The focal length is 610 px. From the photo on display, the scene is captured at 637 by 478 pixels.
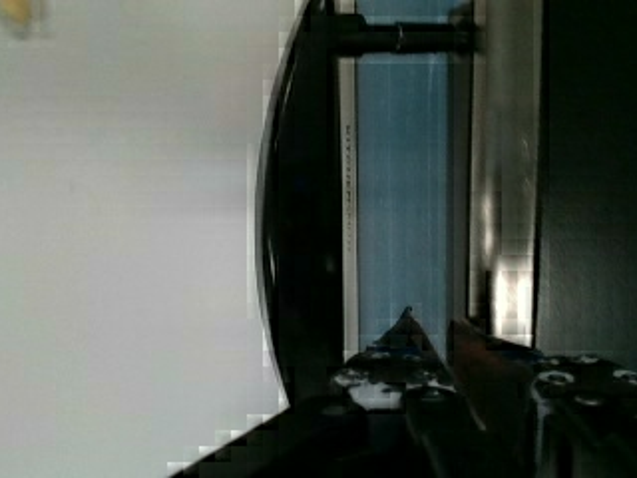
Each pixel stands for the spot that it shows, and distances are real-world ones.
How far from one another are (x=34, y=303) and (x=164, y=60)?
0.564ft

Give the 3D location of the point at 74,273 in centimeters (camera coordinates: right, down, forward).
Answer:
(-15.2, 2.2, 38.8)

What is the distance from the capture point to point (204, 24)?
15.28 inches

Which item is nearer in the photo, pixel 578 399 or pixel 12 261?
pixel 578 399

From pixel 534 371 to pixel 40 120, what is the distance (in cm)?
36.3

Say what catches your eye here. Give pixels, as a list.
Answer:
- handle bar [415, 36]

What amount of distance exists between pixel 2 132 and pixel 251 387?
0.745 feet

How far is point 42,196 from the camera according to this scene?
0.393 metres

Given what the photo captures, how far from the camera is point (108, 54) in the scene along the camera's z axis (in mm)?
395

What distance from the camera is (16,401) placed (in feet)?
1.270

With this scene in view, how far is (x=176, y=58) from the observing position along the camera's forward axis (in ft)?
1.272

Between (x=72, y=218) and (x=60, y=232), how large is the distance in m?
0.012

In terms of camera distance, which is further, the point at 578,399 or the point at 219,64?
the point at 219,64

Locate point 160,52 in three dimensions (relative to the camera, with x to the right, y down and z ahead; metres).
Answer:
(-0.099, -0.117, 0.390)

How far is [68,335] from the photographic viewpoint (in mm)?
386

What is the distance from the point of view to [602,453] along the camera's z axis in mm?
100

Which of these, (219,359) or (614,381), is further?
(219,359)

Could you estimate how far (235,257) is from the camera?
0.373 meters
